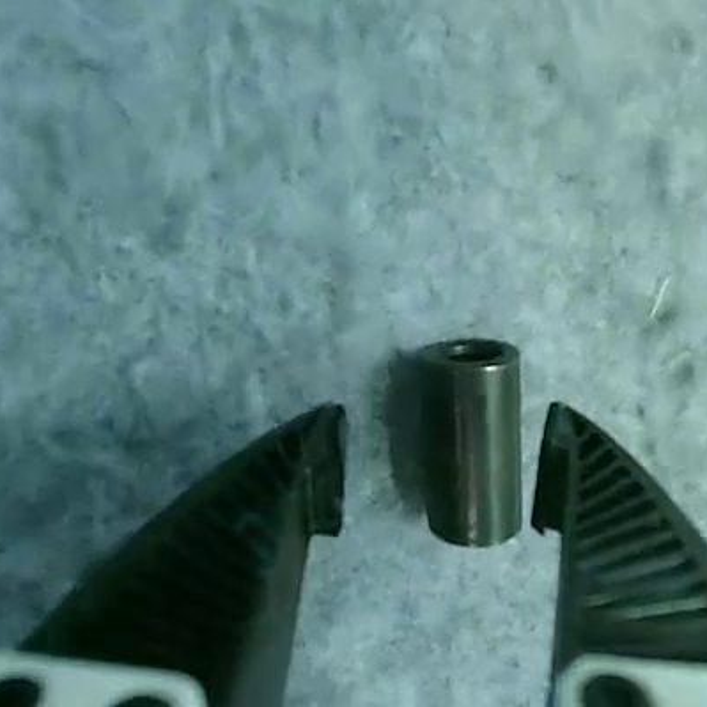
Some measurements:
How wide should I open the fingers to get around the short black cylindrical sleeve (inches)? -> 0.7
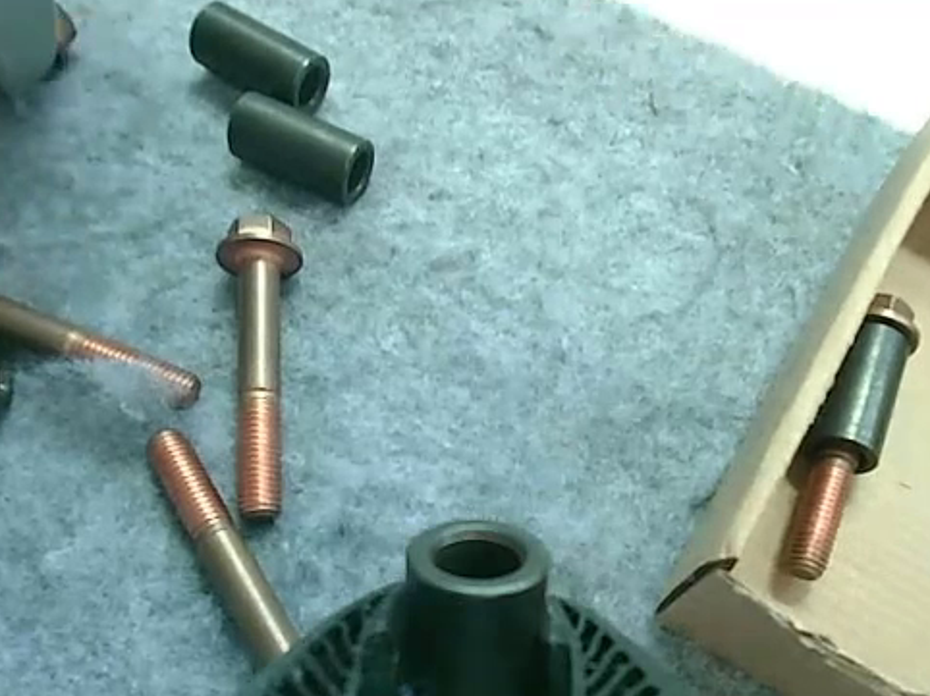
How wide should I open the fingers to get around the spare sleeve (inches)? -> 0.7
